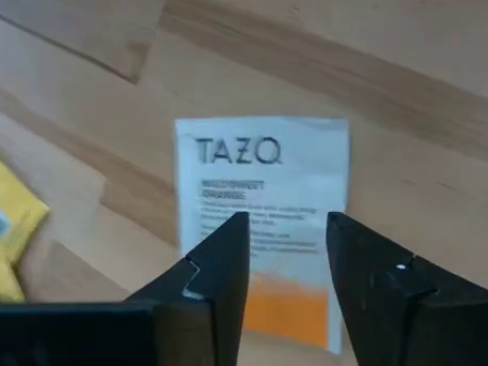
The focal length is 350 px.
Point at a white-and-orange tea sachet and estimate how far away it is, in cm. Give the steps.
Position in the image: (263, 164)
Endpoints: (261, 117), (261, 331)
Apparent span = 331 - 117 = 214 px
Physical span: about 8.4 cm
Depth = focal length * physical span / apparent span = 350 * 8.4 / 214 = 13.7 cm
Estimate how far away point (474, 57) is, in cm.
10.8
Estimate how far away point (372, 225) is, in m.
0.122
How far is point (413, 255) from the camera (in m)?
0.076
